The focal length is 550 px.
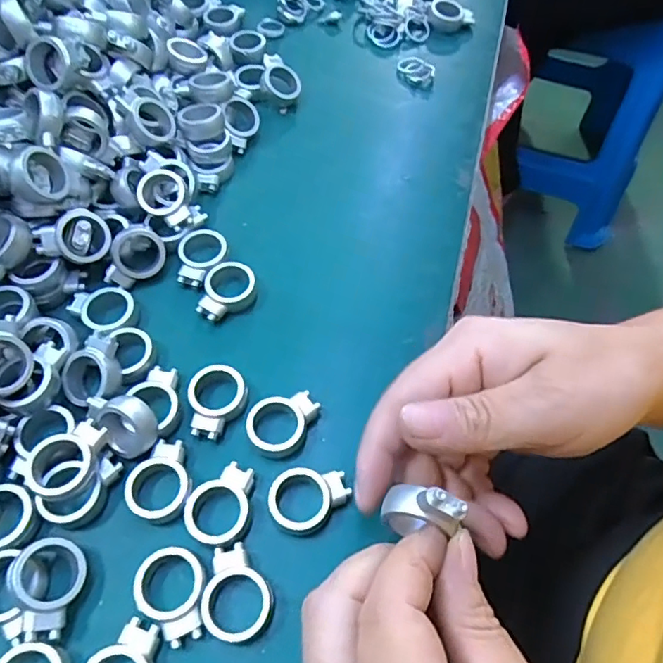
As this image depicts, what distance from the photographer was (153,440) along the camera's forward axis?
23.8 centimetres

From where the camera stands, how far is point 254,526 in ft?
0.754

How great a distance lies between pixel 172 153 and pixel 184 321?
4.02 inches

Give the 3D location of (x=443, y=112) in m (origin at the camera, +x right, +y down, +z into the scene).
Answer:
(0.075, -0.147, 0.370)

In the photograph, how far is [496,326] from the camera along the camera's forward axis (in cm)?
20.7

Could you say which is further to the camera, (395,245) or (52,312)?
(395,245)

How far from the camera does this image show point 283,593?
21.7 cm

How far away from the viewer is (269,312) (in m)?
0.287

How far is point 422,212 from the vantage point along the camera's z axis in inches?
12.81

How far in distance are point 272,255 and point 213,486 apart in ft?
0.441

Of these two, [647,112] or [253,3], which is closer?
[253,3]

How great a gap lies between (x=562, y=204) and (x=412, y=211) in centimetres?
95.6

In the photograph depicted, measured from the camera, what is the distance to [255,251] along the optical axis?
305 millimetres

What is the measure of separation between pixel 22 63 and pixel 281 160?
146 millimetres

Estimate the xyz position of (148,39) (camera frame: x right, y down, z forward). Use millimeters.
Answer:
(-106, -169, 318)

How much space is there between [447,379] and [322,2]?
1.177 feet

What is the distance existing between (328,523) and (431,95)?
293 mm

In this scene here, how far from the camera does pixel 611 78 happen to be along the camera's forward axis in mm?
1218

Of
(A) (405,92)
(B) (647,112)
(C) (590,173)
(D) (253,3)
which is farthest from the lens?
(C) (590,173)

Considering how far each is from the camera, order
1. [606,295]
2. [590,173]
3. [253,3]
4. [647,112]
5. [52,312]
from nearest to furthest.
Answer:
[52,312], [253,3], [647,112], [590,173], [606,295]

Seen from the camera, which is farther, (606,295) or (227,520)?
(606,295)

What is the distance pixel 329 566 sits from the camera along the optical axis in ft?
0.734

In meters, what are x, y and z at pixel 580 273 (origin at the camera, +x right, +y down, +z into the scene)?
(0.558, -0.130, 1.233)
